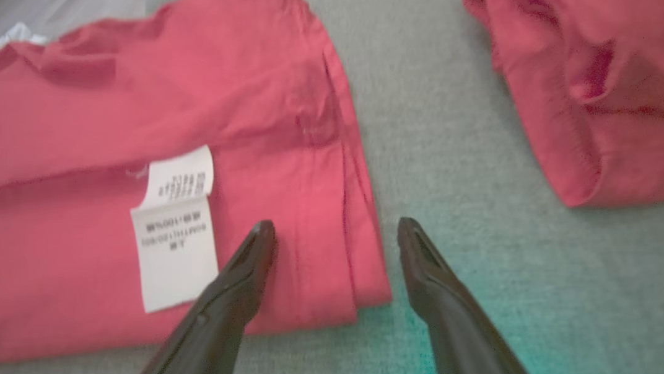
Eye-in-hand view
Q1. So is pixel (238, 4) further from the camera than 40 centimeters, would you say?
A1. No

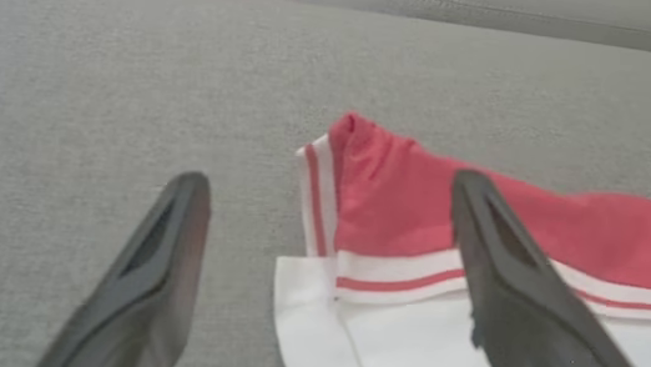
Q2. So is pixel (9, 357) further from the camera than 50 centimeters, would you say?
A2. No

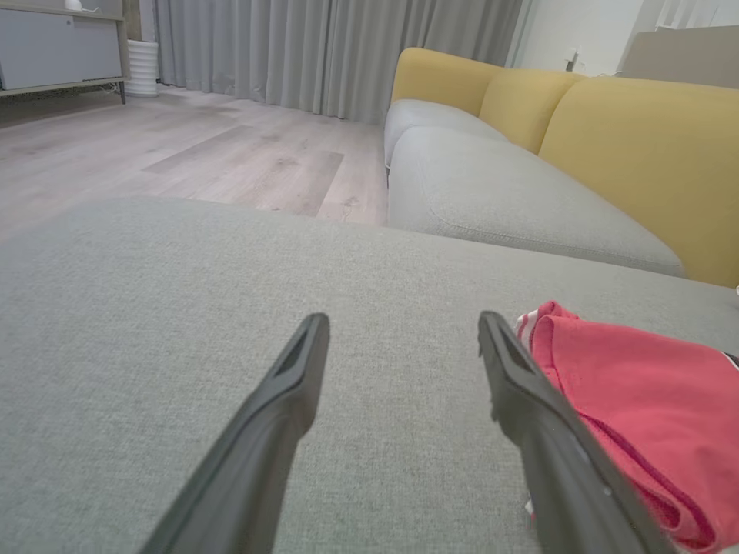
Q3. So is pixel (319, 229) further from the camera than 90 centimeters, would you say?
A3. No

